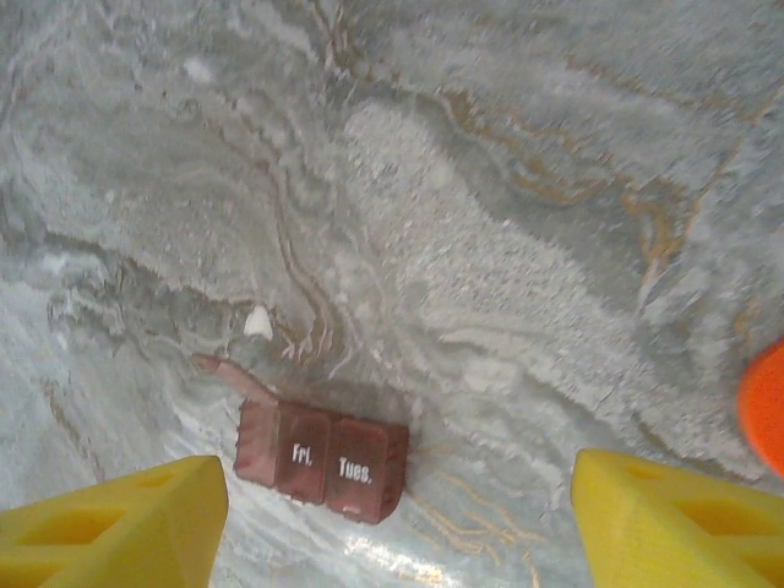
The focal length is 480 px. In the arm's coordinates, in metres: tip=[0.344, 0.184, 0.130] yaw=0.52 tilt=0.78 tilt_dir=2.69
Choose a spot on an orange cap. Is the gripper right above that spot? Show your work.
Orange cap: at (761, 403)
Going straight down, the gripper lands at: (535, 426)
Error right in the picture ≈ 0.072 m
Error up in the picture ≈ 0.009 m
Picture right, in the arm's axes = (cos(yaw), sin(yaw)) = (cos(0.52), sin(0.52)) = (0.868, 0.497)
Picture up, in the arm's axes = (-sin(yaw), cos(yaw)) = (-0.497, 0.868)
Move = error right × picture right + error up × picture up = 0.072 × (0.868, 0.497) + 0.009 × (-0.497, 0.868) = (0.058, 0.044) m
Goal = tip + move = (0.344, 0.184) + (0.058, 0.044) = (0.402, 0.228) m
Distance to move = √(0.058² + 0.044²) = 0.073 m
Lined up (within 0.02 m)? 0.073 ≥ 0.02, so no
